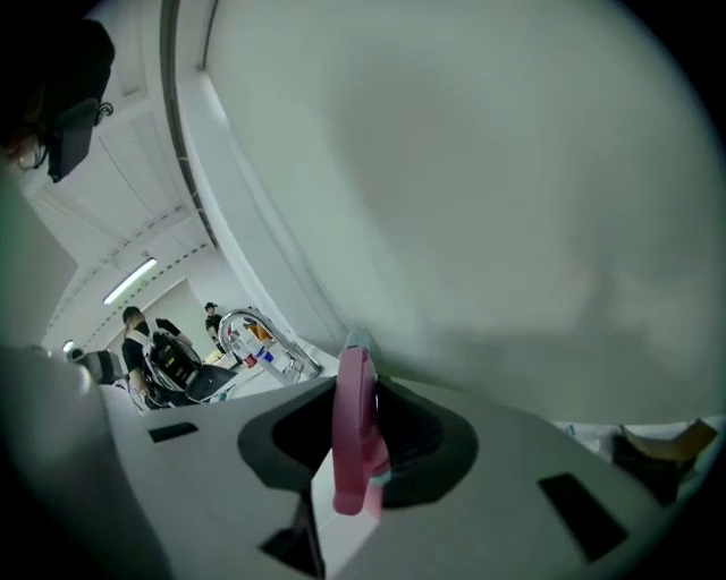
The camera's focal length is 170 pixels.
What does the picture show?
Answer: A fisheye view from a gripper facing a pale wall, with a pink object between its dark fingers, a curved metal tap to the left, and people in the background of a white room.
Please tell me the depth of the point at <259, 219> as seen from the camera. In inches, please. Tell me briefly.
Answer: Somewhere near 23.1 inches.
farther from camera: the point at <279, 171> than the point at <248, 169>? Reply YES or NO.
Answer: NO
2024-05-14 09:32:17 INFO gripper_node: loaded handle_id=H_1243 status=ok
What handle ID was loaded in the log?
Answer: H_1243
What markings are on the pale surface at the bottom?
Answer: Dark, roughly rectangular patches.
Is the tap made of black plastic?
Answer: No, it's shiny silver metal.
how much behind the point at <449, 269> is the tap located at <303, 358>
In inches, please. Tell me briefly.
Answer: My estimate is 4.6 inches.
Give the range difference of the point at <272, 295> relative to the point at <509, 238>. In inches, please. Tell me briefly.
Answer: Something like 16.7 inches.
